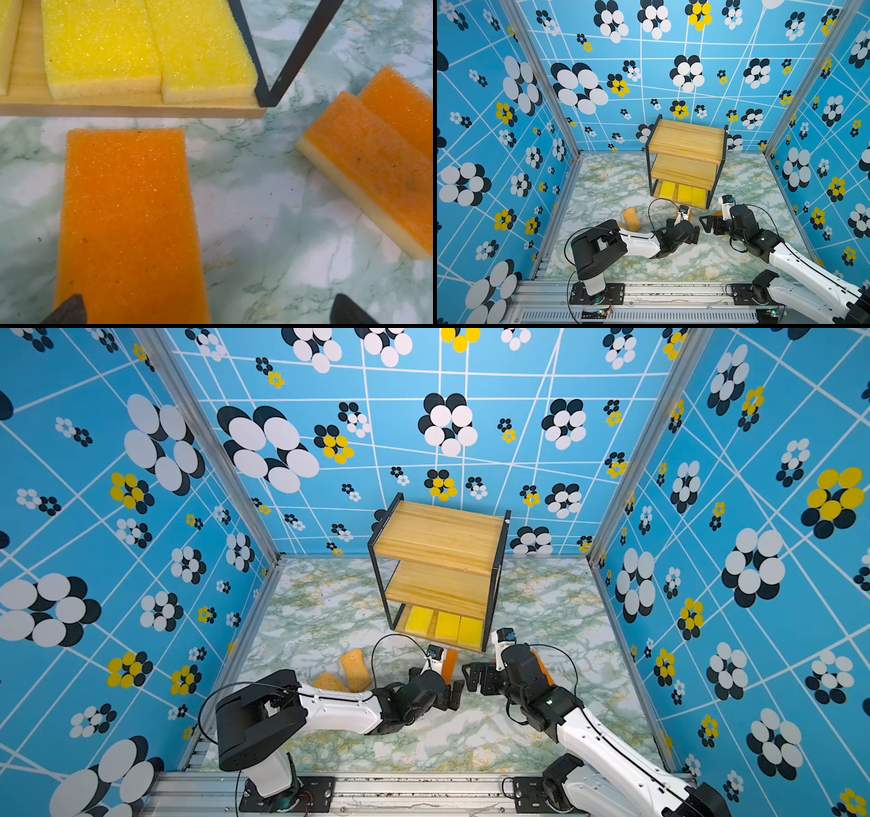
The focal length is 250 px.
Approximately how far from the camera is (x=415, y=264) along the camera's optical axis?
187 millimetres

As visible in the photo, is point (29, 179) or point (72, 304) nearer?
point (72, 304)

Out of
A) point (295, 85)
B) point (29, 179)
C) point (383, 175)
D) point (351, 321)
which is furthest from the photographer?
point (295, 85)

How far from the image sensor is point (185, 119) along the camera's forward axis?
7.54 inches

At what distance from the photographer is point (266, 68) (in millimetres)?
240

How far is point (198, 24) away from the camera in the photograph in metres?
0.193

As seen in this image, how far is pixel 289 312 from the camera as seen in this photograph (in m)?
0.151

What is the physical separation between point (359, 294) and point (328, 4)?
16.3 cm

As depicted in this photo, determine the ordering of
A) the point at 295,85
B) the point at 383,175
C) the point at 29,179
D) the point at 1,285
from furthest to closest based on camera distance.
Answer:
the point at 295,85, the point at 383,175, the point at 29,179, the point at 1,285

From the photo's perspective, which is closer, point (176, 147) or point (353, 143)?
point (176, 147)

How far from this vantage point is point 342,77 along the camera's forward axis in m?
0.262

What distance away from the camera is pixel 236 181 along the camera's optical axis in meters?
0.180

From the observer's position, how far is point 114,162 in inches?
5.63

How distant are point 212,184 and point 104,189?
0.230ft

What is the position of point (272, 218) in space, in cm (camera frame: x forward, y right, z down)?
(17.4, 3.8, 3.6)

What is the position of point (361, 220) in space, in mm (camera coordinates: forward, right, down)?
(192, 107, 40)

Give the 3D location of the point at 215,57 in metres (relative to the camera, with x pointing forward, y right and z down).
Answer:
(0.183, -0.001, -0.071)

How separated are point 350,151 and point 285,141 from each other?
0.154ft

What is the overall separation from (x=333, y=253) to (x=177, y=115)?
14.1cm

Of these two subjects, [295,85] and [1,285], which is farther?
[295,85]

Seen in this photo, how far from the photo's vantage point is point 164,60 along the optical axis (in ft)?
0.551

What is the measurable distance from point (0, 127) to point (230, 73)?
0.153 meters
